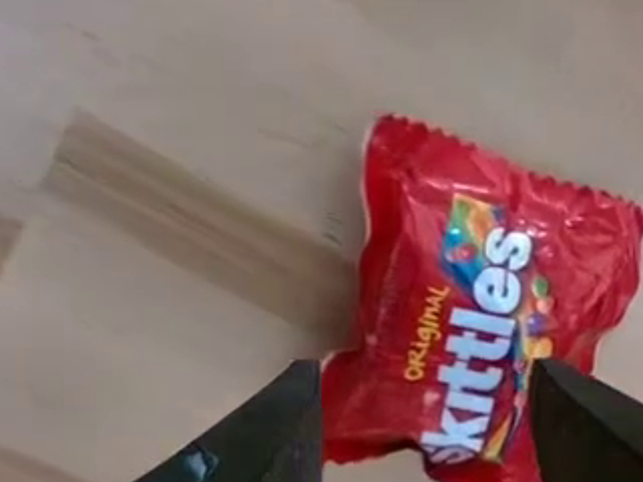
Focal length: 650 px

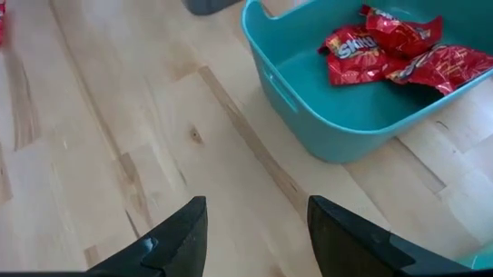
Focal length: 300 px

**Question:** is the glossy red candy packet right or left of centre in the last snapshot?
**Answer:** Right

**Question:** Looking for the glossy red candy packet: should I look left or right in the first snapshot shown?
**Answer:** Right

